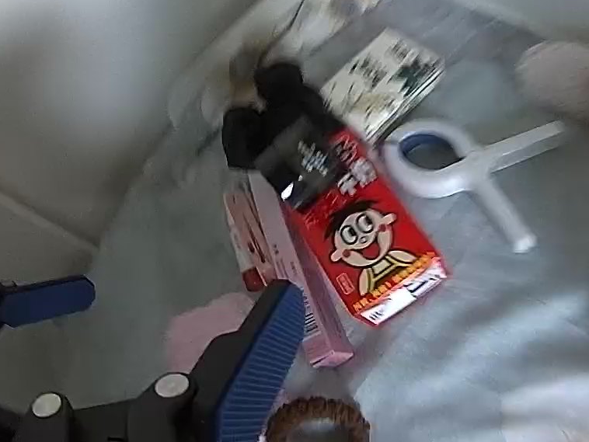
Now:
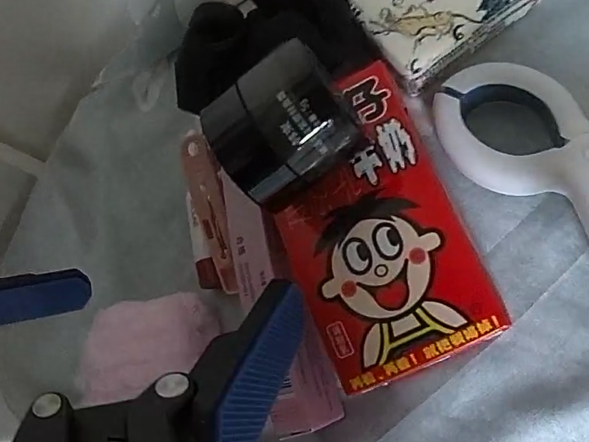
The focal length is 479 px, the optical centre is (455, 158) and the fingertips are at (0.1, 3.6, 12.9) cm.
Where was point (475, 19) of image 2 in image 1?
[401, 96]
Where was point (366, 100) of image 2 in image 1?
[343, 150]
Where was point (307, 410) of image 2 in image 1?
[328, 343]
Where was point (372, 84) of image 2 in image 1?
[345, 140]
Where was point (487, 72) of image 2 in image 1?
[412, 127]
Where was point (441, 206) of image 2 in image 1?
[395, 204]
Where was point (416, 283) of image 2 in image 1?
[384, 242]
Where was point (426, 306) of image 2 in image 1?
[392, 253]
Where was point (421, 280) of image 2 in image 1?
[387, 240]
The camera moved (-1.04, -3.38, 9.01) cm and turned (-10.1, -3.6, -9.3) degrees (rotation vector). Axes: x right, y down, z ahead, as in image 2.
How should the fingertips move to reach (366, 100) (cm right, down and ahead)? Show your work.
Match in image 1: (343, 150)
Lens distortion: small
Without the rotation = (343, 150) rotated by (10.1, 3.6, 9.3) degrees = (382, 49)
Disparity in y = 49 − 100 = -51 px
Pixels from centre = 49 − 158 = -109 px
Depth = (focal length × move down − pixels from centre × move ahead) ÷ disparity = (479 × (-3.38) − (-109) × 9.01) ÷ (-51) = (-1619.02 − (-982.09)) ÷ (-51) = -636.93 ÷ (-51) = 12.5 cm
Right of the camera = (x − centre x) × depth ÷ focal length = (366 − 455) × 12.5 ÷ 479 = -2.3 cm
Down from the camera = (y − centre y) × depth ÷ focal length = (100 − 158) × 12.5 ÷ 479 = -1.5 cm
Offset = (right, down, depth) − fingertips = (-2.3, -1.5, 12.5) − (0.1, 3.6, 12.9) = (-2.4, -5.1, -0.4) cm
If I closed now, would that point be between the fingertips? no
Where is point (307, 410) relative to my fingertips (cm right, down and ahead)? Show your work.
Match in image 1: (328, 343)
Lens distortion: too large to triangulate
Estimated depth ≈ 11.4 cm
Right of the camera ≈ -4.1 cm
Down from the camera ≈ 6.9 cm
Offset = (right, down, depth) − fingertips = (-4.1, 6.9, 11.4) − (0.1, 3.6, 12.9) = (-4.2, 3.3, -1.5) cm
If I closed now, would that point be between the fingertips? no
